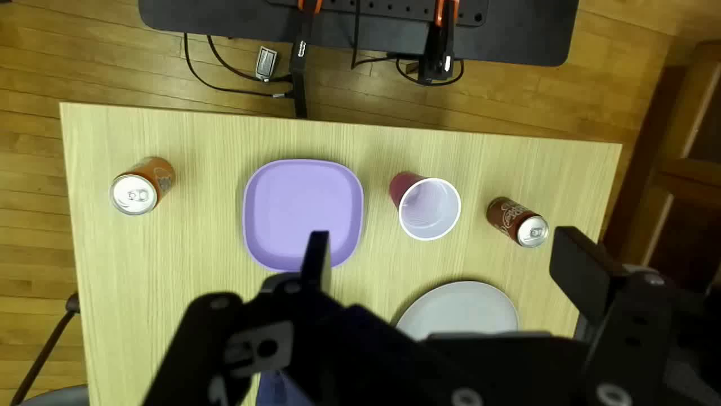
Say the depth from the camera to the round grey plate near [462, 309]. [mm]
From the lens, the round grey plate near [462, 309] is about 779 mm away.
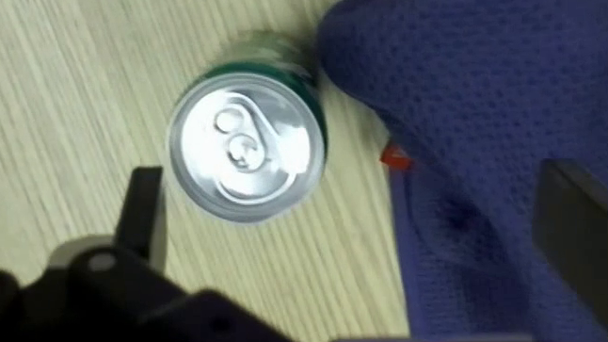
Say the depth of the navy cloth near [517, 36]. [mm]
From the lens, the navy cloth near [517, 36] is about 255 mm away.
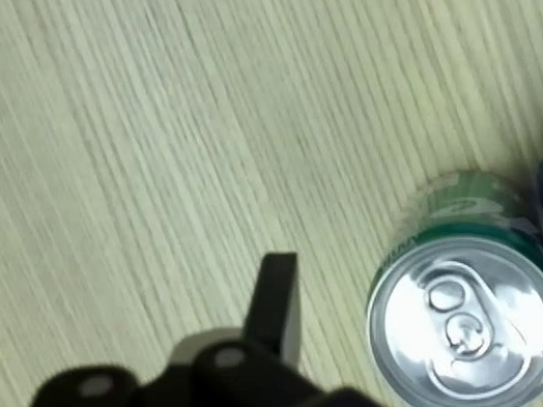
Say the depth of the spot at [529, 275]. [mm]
From the lens, the spot at [529, 275] is about 193 mm away.
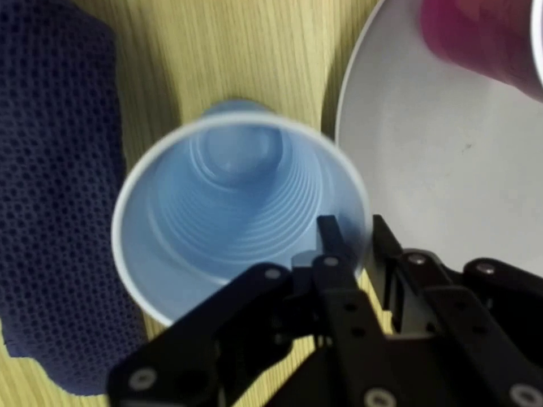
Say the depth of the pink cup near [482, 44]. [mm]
From the lens, the pink cup near [482, 44] is about 161 mm away.
